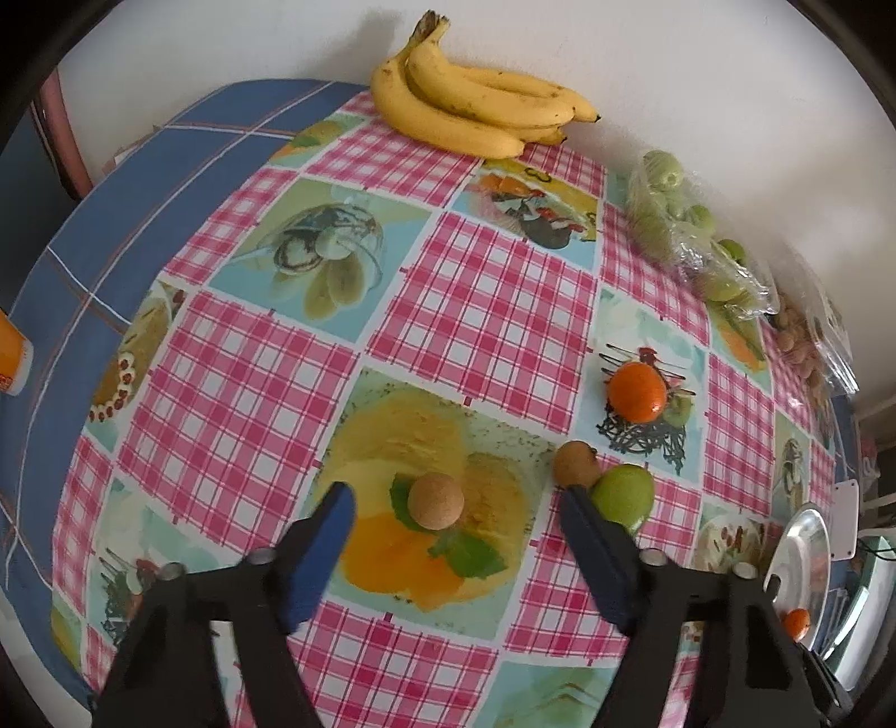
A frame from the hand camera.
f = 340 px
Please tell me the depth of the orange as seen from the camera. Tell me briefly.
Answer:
Around 17.6cm.
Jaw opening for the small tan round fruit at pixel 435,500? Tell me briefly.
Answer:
Looks like 2.4cm.
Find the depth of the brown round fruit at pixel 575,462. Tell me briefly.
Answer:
16.2cm or so.
